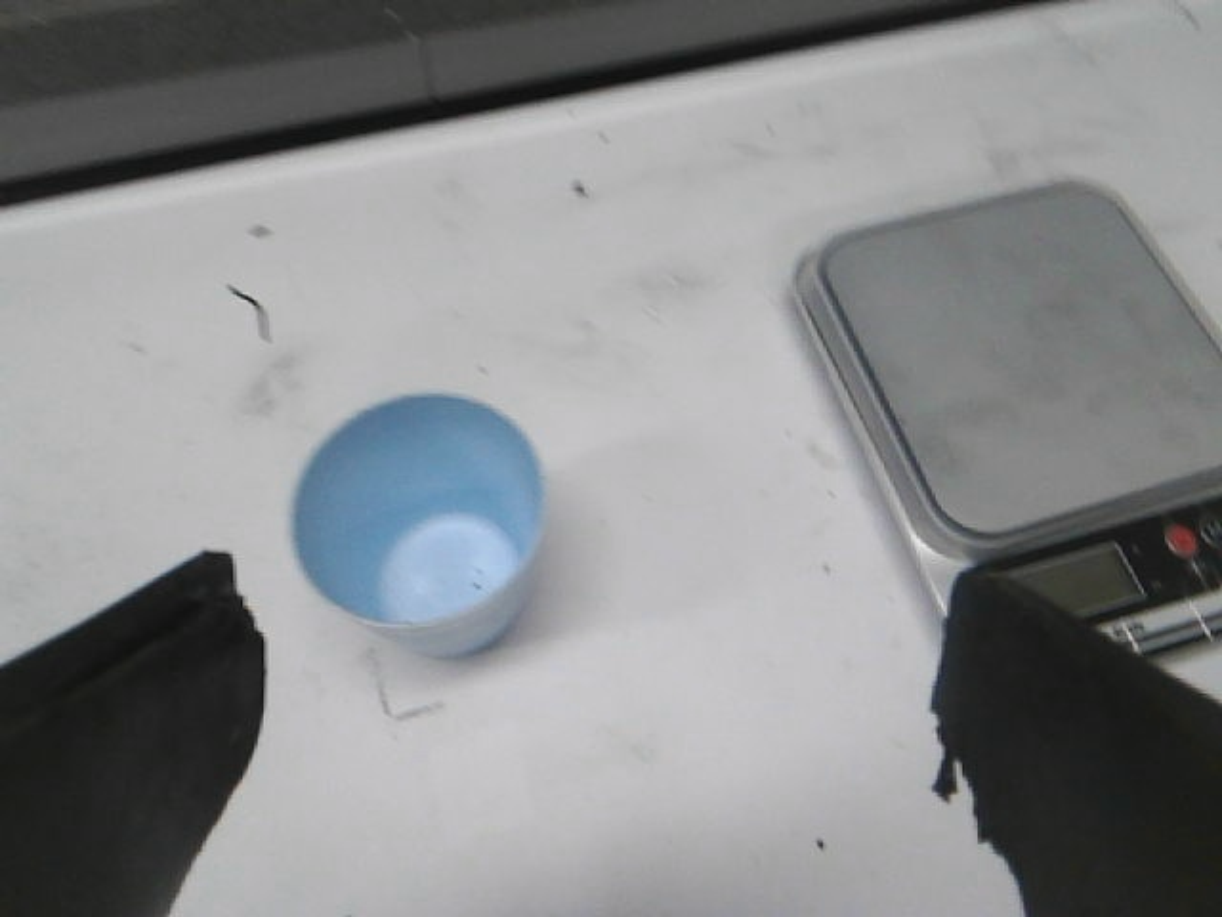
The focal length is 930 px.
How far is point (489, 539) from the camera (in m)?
0.36
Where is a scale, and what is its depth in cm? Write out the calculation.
Position in the image: (1032, 365)
Edges: (951, 204), (1164, 647)
Size in pixels = sqrt((1164 - 951)^2 + (647 - 204)^2) = 492 px
Actual size: about 18.7 cm
Distance from the camera = focal length * actual size / size in pixels = 930 * 18.7 / 492 = 35.3 cm
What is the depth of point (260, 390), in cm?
38.7
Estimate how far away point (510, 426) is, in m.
0.30
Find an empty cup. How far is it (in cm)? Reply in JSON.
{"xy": [422, 522], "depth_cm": 35.7}
